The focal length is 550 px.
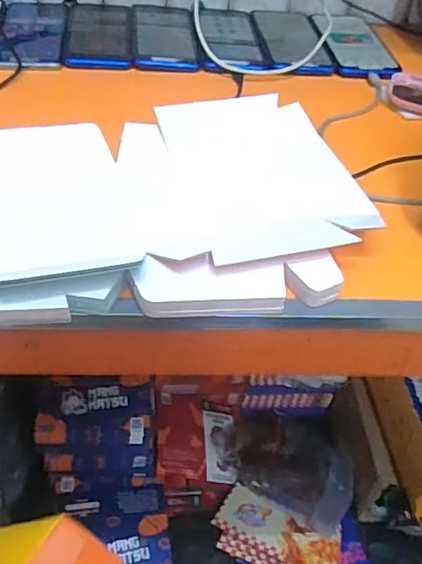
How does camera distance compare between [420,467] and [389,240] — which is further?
[420,467]

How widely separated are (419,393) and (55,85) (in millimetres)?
711

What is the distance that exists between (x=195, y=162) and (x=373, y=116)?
0.296m

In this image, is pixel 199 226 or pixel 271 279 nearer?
pixel 271 279

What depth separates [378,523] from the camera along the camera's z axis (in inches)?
39.56

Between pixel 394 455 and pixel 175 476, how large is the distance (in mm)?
375

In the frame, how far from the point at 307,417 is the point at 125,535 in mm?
439

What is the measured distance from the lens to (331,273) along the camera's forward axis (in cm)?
37.8

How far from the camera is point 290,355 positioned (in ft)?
1.347

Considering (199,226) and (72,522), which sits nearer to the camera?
(72,522)

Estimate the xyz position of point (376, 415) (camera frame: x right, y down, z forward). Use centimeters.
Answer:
(28.7, 23.6, 96.7)

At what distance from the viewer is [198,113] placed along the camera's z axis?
0.460 meters

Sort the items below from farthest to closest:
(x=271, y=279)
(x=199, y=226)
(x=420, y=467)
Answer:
(x=420, y=467) > (x=199, y=226) > (x=271, y=279)

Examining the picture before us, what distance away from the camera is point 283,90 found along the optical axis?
0.622 metres

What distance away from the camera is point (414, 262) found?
43.0 cm

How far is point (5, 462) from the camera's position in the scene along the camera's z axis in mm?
899

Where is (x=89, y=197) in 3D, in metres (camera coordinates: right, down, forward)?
(-0.095, -0.065, 0.424)

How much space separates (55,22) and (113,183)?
1.160 ft

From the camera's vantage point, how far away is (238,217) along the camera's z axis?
0.423m

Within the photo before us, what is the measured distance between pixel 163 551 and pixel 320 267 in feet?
2.186

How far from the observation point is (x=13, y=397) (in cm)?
93.1

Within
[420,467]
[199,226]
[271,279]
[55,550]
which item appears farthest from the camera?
[420,467]

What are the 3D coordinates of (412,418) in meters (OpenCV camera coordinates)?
(0.319, 0.219, 0.885)
